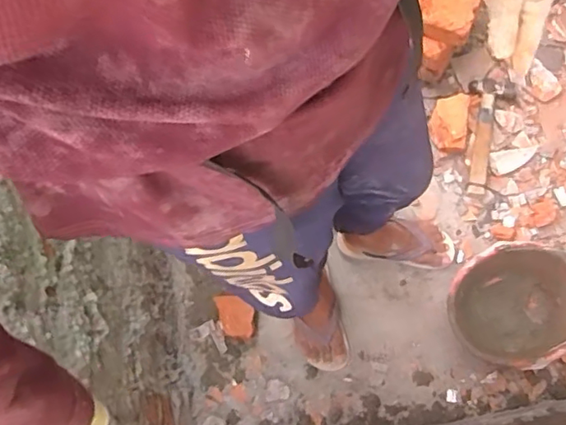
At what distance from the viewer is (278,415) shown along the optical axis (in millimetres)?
1150

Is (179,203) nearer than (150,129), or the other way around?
(150,129)

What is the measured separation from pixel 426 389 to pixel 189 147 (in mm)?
954

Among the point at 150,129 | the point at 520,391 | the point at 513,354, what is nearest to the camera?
the point at 150,129

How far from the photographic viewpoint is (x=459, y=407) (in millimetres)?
1079

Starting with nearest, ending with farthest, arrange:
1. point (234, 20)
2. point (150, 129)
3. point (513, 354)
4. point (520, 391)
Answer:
point (234, 20) < point (150, 129) < point (513, 354) < point (520, 391)

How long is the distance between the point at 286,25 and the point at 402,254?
3.104ft

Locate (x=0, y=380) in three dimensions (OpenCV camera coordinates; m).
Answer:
(-0.190, 0.116, 0.424)

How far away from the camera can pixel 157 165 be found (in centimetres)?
30.6

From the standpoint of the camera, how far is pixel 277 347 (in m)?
1.20

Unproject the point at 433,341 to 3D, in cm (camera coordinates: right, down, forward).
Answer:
(31.5, 26.8, 113.2)

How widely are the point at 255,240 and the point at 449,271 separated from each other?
2.528ft

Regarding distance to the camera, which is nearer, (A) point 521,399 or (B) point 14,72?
(B) point 14,72

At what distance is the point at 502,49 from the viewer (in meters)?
0.53

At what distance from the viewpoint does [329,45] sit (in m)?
0.29

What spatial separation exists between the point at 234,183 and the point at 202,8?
0.547 feet

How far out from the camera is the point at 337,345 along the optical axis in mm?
1166

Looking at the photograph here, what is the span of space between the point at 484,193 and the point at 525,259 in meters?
0.19

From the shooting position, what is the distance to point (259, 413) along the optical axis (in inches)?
45.76

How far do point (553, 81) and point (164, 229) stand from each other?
3.733ft

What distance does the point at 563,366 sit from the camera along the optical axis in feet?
3.48

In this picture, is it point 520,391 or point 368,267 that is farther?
point 368,267

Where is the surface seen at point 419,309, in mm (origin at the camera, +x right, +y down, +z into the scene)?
(290, 205, 1160)
